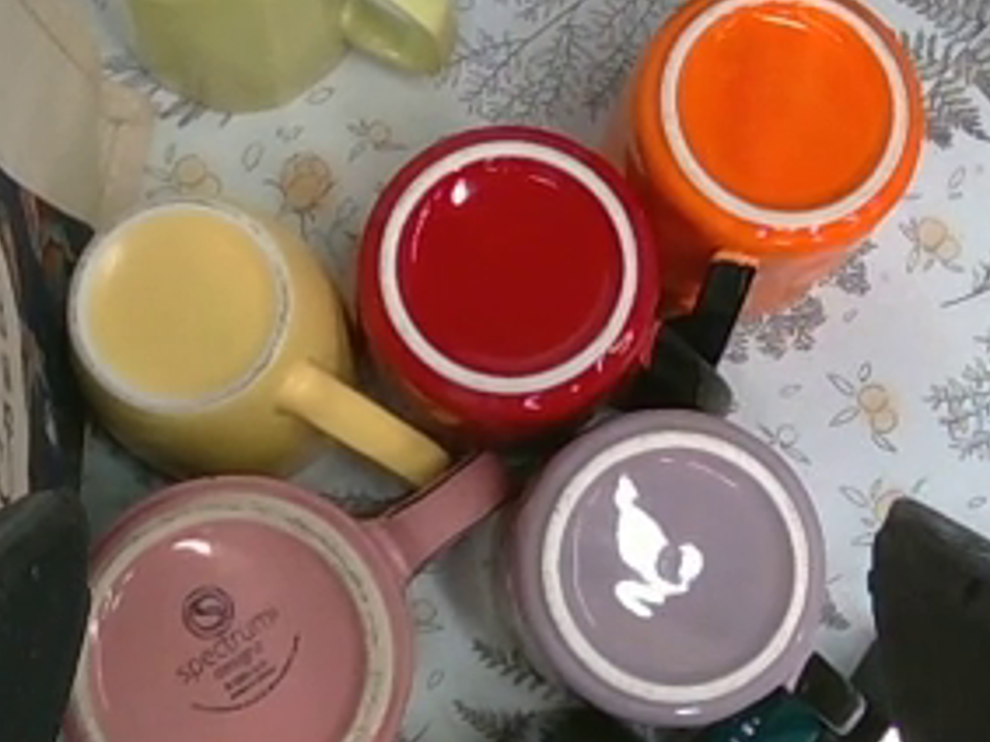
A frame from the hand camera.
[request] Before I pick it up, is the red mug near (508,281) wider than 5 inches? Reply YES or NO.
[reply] NO
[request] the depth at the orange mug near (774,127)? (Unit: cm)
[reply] Roughly 38.0 centimeters.
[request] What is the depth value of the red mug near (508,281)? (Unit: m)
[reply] Estimated at 0.367 meters.
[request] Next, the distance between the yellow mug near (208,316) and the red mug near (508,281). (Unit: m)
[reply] ~0.080 meters
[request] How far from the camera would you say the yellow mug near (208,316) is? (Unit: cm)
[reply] Maybe 34.4 centimeters.
